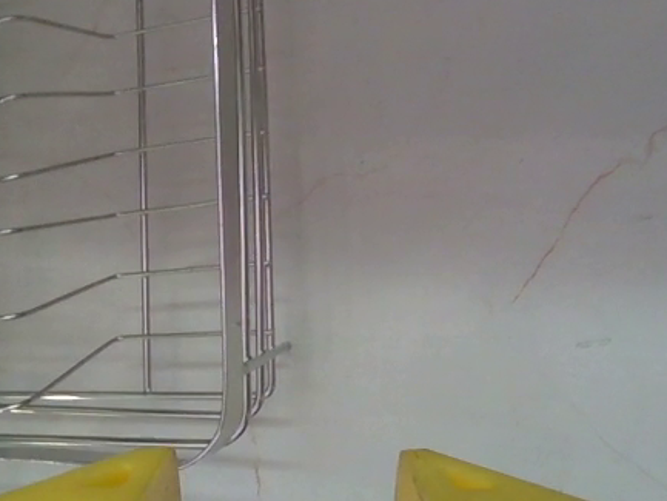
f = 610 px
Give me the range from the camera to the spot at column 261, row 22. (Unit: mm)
302 mm
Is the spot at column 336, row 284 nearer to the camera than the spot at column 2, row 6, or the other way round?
the spot at column 336, row 284
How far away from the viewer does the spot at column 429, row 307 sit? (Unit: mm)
273 mm
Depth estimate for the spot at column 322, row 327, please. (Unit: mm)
284 mm
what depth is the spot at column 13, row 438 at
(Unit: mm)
322 mm
